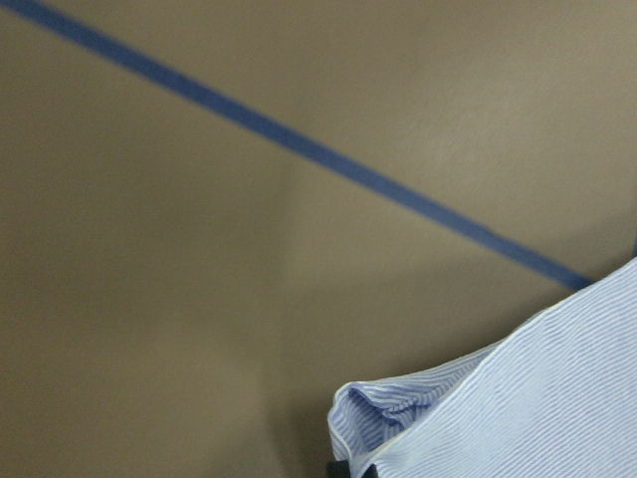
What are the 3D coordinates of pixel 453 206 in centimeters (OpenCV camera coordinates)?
(7.0, -1.8, 24.1)

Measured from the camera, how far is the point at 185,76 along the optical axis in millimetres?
213

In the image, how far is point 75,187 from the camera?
0.644 ft

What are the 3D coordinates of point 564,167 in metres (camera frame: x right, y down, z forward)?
(0.137, -0.041, 0.257)

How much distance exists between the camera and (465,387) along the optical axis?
0.721 feet

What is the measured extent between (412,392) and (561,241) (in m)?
0.121

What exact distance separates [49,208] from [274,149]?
0.099 metres

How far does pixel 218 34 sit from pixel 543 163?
183 millimetres

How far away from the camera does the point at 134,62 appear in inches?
8.20

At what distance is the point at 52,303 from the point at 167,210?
62 millimetres

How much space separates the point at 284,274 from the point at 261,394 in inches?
2.17

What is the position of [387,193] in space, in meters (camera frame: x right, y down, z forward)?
(0.034, -0.024, 0.231)

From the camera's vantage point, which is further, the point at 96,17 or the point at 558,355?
the point at 558,355

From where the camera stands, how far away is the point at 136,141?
0.666ft

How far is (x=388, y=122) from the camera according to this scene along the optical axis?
0.233 metres

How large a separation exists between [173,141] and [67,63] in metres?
0.056

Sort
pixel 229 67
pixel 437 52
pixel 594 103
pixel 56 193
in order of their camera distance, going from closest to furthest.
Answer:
pixel 56 193, pixel 229 67, pixel 437 52, pixel 594 103

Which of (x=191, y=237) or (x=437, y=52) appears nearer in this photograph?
(x=191, y=237)

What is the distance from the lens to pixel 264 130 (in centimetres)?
21.8

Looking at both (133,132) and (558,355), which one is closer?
(133,132)

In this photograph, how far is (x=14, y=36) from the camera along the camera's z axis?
19.5 cm

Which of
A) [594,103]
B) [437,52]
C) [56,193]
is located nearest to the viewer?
[56,193]

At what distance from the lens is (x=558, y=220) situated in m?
0.255
